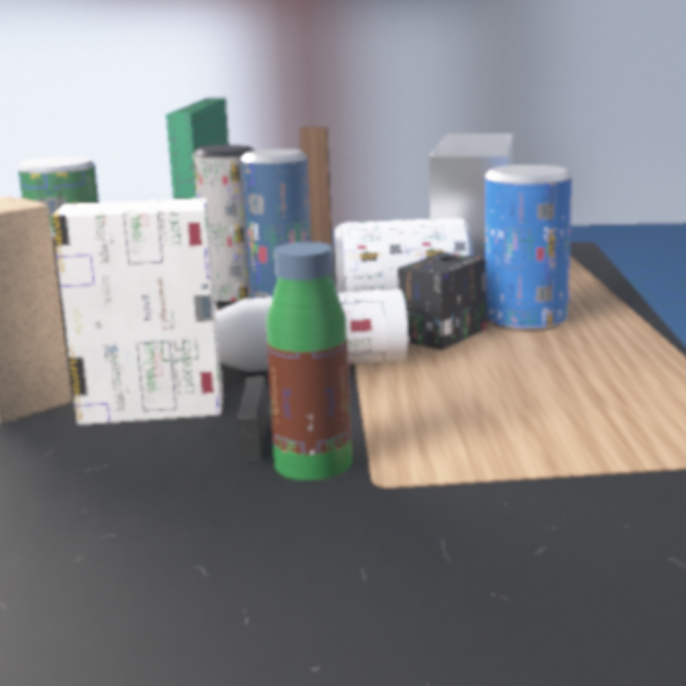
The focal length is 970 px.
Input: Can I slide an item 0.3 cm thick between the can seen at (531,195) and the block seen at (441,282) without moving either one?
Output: yes
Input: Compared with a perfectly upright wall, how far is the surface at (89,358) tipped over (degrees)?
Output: about 0 degrees
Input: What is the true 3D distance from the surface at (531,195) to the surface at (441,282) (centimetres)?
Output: about 9.6 cm
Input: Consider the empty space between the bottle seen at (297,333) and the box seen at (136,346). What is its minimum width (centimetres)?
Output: about 7.4 cm
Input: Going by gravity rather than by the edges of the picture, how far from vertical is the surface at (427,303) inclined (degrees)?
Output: about 0 degrees
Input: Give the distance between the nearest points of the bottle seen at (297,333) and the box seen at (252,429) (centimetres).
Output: about 0.8 cm
